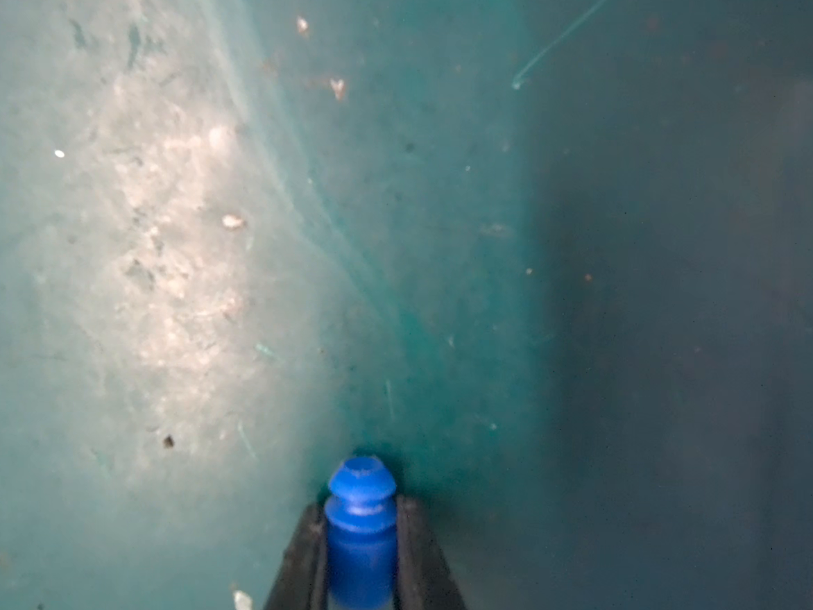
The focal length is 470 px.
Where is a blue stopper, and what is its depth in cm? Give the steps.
Position in the image: (361, 505)
Edge pixels: (327, 534), (395, 534)
Size in pixels = 395 − 327 = 68 px
Actual size ≈ 1.2 cm
Distance from the camera = focal length × actual size ÷ size in pixels = 470 × 1.2 ÷ 68 = 8.3 cm
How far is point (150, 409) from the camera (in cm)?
9.5
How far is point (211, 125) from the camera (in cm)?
8.8
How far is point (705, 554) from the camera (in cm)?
9.4
